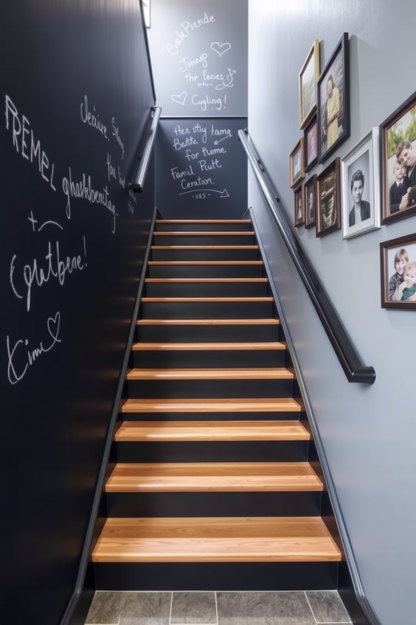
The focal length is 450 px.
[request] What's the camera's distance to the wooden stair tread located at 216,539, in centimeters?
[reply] 174.7
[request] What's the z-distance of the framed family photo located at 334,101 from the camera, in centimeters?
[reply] 176.4
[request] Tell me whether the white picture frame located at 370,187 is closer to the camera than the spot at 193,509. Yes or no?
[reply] Yes.
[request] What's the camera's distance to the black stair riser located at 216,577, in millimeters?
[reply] 1703
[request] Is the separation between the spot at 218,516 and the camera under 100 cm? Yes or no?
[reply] No.
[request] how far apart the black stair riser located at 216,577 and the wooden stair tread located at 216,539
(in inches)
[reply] 5.1
